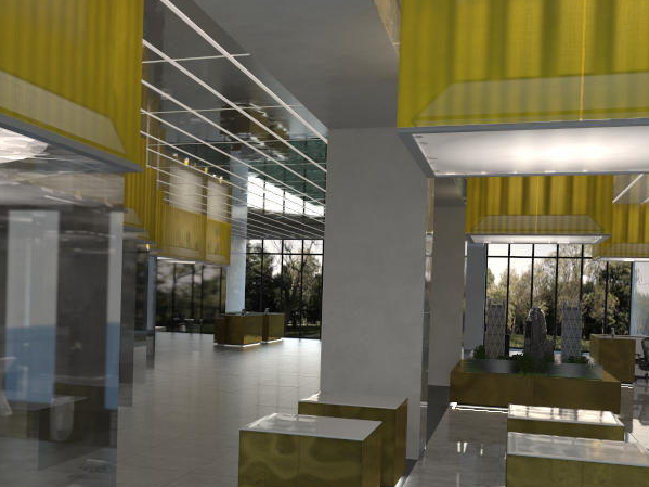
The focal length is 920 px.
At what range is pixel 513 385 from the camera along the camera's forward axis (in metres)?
23.3

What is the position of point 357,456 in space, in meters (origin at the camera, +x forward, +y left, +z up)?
(9.56, -0.31, -2.15)

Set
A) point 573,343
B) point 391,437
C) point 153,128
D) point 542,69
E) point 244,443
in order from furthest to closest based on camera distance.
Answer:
point 573,343 > point 153,128 > point 391,437 > point 244,443 > point 542,69

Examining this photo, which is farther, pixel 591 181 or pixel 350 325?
pixel 591 181

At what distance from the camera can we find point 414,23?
29.9 ft

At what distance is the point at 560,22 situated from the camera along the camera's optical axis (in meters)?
8.90

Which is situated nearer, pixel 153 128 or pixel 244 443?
pixel 244 443

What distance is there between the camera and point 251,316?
46.7 meters

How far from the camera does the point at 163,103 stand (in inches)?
644

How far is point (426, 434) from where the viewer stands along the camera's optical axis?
60.4 feet

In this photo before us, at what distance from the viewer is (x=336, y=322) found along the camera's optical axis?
51.9 ft

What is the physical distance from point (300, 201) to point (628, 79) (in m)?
25.0

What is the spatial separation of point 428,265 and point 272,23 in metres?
7.33

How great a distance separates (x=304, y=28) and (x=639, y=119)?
3310mm

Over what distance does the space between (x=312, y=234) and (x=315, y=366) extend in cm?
1817

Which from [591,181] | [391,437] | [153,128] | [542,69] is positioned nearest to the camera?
[542,69]

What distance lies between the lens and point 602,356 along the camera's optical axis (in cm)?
3298

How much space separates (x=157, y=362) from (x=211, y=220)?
10910 mm

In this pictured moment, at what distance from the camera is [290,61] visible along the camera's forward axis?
1137 cm

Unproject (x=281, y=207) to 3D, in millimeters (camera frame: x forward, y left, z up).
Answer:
(36123, 1685, 1365)

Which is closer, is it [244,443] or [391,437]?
[244,443]

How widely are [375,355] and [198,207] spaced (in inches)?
858

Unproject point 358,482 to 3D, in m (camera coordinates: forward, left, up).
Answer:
(9.55, -0.32, -2.41)
